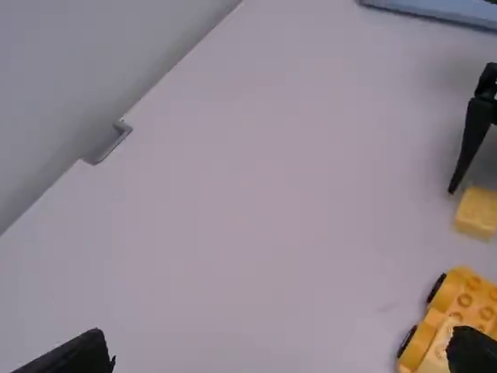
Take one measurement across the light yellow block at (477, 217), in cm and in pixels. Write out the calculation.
Real size: about 4.2 cm
Edges: (472, 235), (487, 190)
Size in pixels = sqrt((487 - 472)^2 + (235 - 190)^2) = 47 px
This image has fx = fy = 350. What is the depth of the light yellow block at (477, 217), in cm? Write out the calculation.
Depth = focal length * real size / size in pixels = 350 * 4.2 / 47 = 31.3 cm
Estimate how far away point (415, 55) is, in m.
0.42
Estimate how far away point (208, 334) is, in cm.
29.0
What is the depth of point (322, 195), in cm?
34.2
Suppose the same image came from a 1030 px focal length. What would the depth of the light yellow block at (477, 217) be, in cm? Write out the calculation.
Depth = focal length * real size / size in pixels = 1030 * 4.2 / 47 = 92.0 cm
